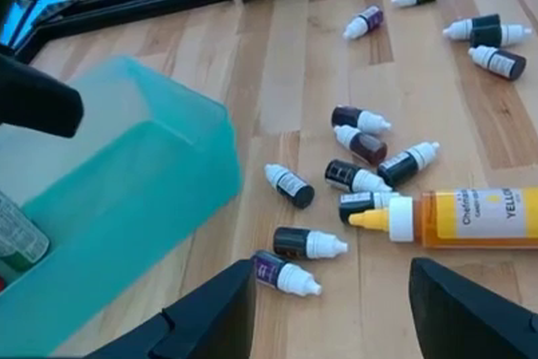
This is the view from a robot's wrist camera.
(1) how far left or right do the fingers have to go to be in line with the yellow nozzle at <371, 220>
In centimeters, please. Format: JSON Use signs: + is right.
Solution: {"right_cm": 3.7}
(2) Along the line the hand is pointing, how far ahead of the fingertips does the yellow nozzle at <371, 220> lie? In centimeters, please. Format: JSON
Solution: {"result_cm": 15.7}
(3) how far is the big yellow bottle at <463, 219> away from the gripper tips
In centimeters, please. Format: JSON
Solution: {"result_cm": 16.0}
